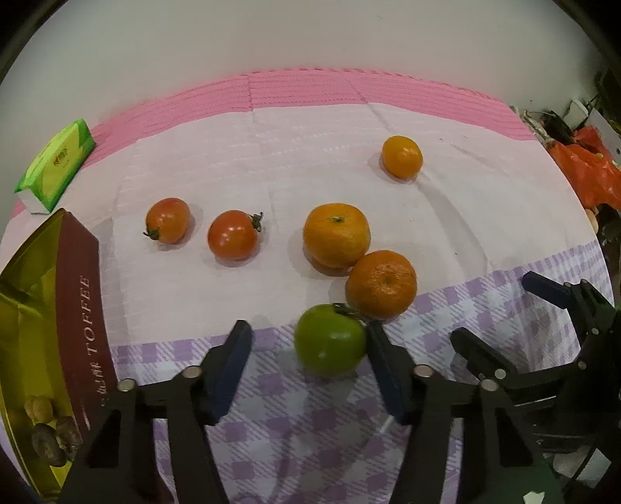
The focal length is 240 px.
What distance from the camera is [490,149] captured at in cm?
24.2

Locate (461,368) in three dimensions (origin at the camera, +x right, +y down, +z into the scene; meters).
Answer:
(0.100, 0.069, 0.123)

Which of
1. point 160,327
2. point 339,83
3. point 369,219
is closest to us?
point 160,327

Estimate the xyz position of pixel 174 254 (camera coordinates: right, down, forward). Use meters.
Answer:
(-0.095, -0.006, 0.150)

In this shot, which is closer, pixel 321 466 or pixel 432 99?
pixel 321 466

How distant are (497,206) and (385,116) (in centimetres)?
16.6

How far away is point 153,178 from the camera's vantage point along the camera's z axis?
184 mm

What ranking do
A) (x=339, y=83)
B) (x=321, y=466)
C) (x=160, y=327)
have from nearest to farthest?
1. (x=321, y=466)
2. (x=160, y=327)
3. (x=339, y=83)

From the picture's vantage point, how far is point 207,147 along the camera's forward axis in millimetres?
202

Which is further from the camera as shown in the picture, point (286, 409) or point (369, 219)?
point (369, 219)

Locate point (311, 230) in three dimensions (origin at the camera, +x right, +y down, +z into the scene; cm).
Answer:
(0.1, -1.8, 13.3)

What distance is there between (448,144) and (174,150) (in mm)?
313

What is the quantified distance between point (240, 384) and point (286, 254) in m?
0.084

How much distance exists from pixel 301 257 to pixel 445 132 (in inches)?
10.37

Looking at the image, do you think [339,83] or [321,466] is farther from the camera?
[339,83]

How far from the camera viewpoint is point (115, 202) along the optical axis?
0.171 meters

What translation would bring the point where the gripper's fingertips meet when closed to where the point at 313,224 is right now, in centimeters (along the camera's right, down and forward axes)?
(0.2, -5.7, 0.2)

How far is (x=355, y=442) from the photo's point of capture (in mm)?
105

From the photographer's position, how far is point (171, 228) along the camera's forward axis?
138mm

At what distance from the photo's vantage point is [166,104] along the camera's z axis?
256 mm

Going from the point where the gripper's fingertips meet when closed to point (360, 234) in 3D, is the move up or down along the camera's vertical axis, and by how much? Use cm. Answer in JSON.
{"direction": "up", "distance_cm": 5.1}

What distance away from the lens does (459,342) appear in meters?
0.122

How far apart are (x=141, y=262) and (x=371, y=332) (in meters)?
0.162

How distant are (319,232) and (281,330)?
0.059m

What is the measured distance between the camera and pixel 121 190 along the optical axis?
17.7cm

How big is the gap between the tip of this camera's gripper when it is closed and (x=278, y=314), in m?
0.019

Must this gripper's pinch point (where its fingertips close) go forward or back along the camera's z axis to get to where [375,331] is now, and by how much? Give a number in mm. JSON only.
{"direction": "back", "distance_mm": 29}
